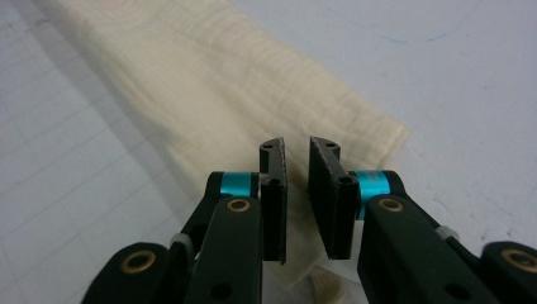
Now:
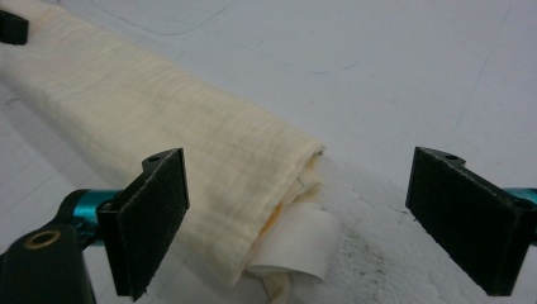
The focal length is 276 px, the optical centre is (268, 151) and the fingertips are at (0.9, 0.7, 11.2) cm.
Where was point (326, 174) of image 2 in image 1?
[397, 162]
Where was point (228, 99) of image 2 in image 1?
[294, 58]
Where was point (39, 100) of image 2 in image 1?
[79, 28]
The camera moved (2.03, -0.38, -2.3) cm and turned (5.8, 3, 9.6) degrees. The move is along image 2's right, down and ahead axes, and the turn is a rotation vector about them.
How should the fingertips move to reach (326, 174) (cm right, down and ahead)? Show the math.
Same point in image 1: (397, 162)
Lens distortion: small
With the camera's turn undone = (397, 162) rotated by (-5.8, -3, -9.6) degrees = (383, 169)
Parallax in x = 383 - 326 = 57 px
Pixels from centre = 383 - 268 = 115 px
Depth = (focal length * move right - pixels from centre * move ahead) / parallax = (276 * 2.03 - 115 * (-2.3)) / 57 = (560.28 - (-264.5)) / 57 = 824.78 / 57 = 14.5 cm
Right of the camera = (x - centre x) * depth / focal length = (326 - 268) * 14.5 / 276 = 3.0 cm
Down from the camera = (y - centre y) * depth / focal length = (174 - 151) * 14.5 / 276 = 1.2 cm
From the fingertips = (right, down, depth) - fingertips = (3.0, 1.2, 14.5) - (0.9, 0.7, 11.2) = (2.1, 0.5, 3.3) cm
Is that point where the fingertips would close? no
